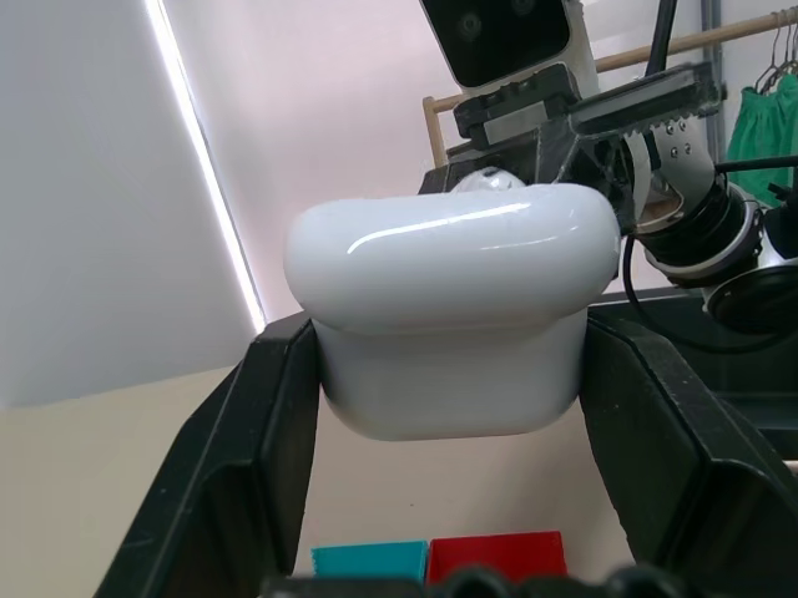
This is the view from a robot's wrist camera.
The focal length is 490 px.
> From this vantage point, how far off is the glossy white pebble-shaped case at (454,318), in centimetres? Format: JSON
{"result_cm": 7.7}
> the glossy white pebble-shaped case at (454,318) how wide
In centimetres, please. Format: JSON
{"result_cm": 4.7}
